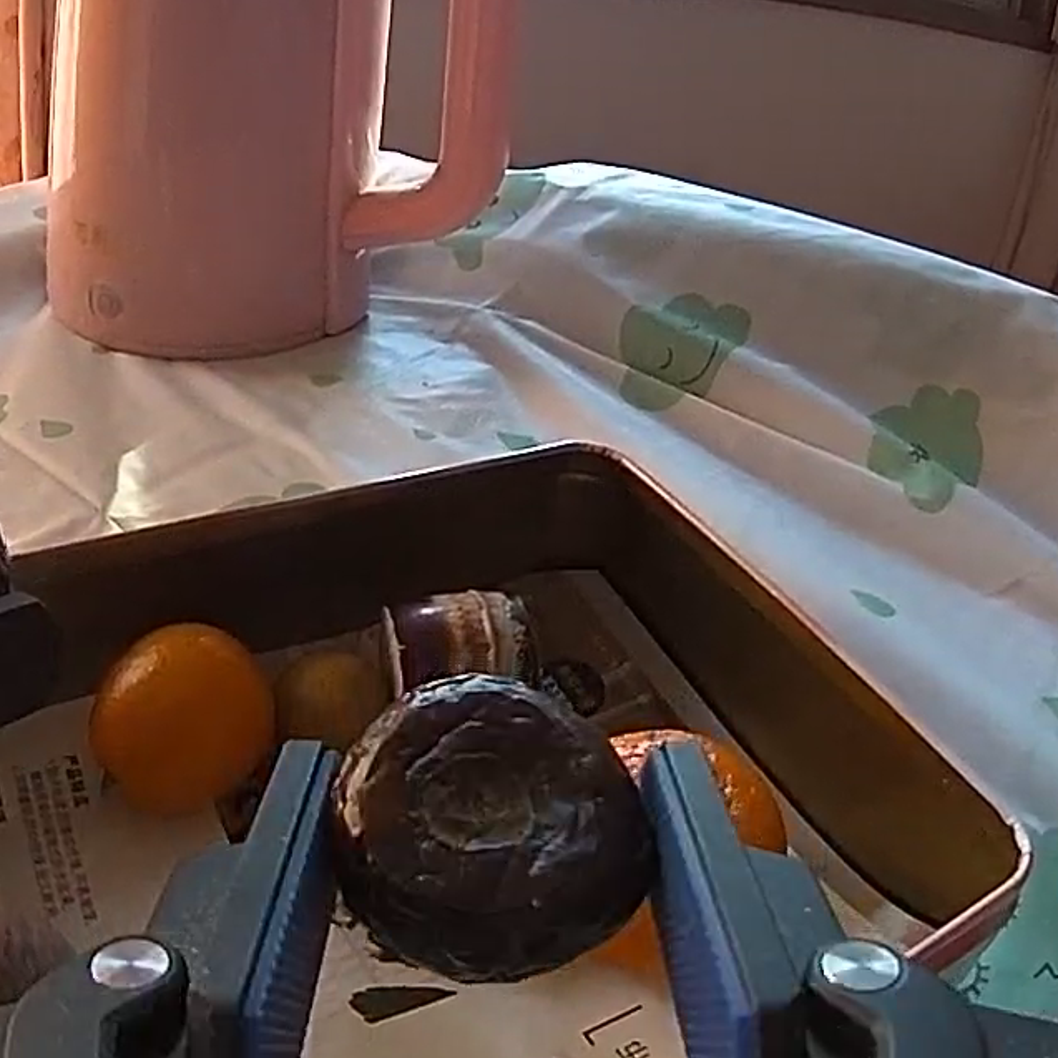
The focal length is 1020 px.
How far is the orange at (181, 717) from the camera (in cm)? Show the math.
Real span ≈ 3.4 cm
Edge pixels: (128, 649), (235, 787)
Span in pixels = √((235 - 128)² + (787 - 649)²) = 175 px
Distance from the camera = focal length × real span / span in pixels = 1020 × 3.4 / 175 = 19.8 cm
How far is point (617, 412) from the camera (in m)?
0.34
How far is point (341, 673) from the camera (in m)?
0.21
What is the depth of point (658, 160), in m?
1.43
